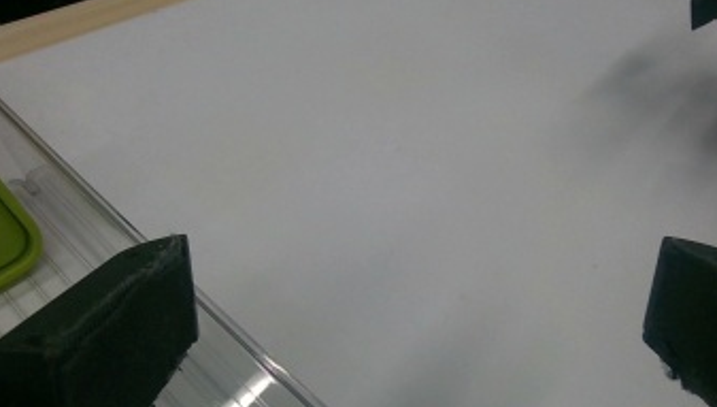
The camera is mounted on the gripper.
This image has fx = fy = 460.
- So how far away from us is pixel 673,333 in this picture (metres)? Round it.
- About 0.08 metres from the camera.
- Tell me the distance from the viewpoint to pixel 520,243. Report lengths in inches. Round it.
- 9 inches, roughly.
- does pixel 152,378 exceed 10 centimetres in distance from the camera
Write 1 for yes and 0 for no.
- 0
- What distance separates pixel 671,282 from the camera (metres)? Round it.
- That's 0.08 metres.
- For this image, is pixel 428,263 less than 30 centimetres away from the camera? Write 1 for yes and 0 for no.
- 1
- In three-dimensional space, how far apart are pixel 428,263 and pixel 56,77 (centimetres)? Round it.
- Around 27 centimetres.
